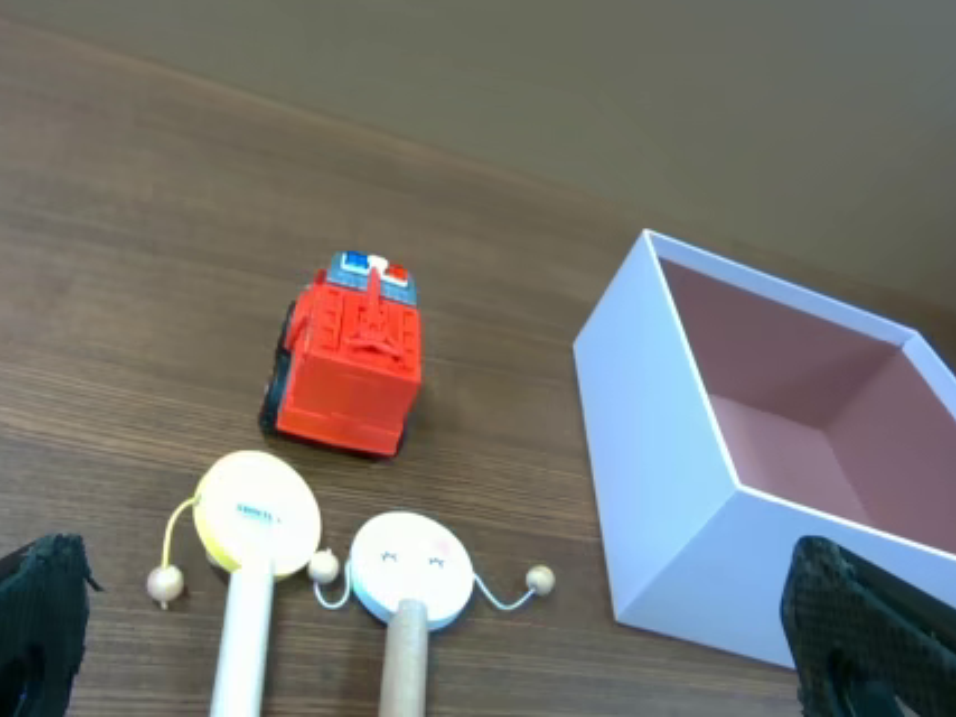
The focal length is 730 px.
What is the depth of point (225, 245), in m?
0.414
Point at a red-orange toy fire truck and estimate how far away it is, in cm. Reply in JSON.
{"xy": [341, 390], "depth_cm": 27.9}
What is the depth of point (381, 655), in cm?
25.8
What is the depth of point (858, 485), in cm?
44.1
